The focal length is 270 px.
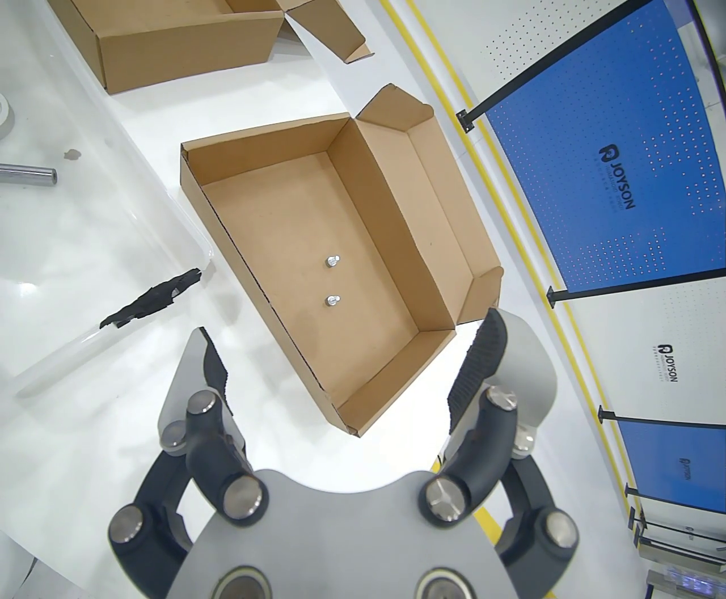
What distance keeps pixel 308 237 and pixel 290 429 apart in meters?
0.23

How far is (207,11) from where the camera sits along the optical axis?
0.32 m

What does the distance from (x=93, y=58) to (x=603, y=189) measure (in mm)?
2145

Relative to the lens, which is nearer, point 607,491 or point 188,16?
point 188,16

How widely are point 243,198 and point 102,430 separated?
0.27 m

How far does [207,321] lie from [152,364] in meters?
0.06

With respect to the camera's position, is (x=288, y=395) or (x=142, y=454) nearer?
(x=142, y=454)

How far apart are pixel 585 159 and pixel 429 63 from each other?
1.09 metres

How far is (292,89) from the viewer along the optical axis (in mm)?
380

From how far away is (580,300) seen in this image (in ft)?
6.53

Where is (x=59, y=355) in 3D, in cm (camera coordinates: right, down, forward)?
(-25.5, 5.0, 22.1)

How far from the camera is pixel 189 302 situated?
28.0 centimetres

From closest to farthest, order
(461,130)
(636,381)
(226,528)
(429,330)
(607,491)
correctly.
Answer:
(226,528) → (429,330) → (461,130) → (636,381) → (607,491)

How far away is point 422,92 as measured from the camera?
1.67 meters

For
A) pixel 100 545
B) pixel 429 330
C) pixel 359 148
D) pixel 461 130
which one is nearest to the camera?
pixel 100 545

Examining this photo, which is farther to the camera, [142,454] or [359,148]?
[359,148]

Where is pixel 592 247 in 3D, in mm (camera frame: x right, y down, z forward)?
(1585, -331, 1704)

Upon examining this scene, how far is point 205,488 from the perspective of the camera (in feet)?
0.20

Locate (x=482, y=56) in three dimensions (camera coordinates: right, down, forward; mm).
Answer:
(727, -1359, 1411)

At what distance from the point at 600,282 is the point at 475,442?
7.989 feet

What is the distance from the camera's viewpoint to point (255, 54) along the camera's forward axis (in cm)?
33.7

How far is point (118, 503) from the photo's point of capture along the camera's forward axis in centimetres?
22.6

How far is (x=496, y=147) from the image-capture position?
5.577ft
